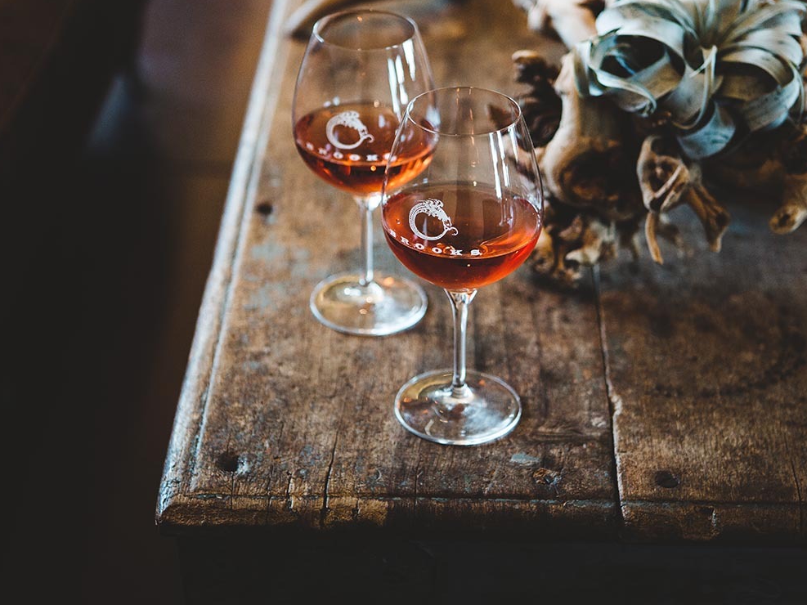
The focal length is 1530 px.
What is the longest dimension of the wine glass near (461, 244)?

Probably 19.2 cm.

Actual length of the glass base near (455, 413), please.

Roughly 7.4 cm at its longest.

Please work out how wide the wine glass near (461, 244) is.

Just about 7.9 cm.

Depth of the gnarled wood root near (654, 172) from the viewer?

Roughly 94.0 cm from the viewpoint.

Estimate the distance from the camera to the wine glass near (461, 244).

Its depth is about 81.7 cm.

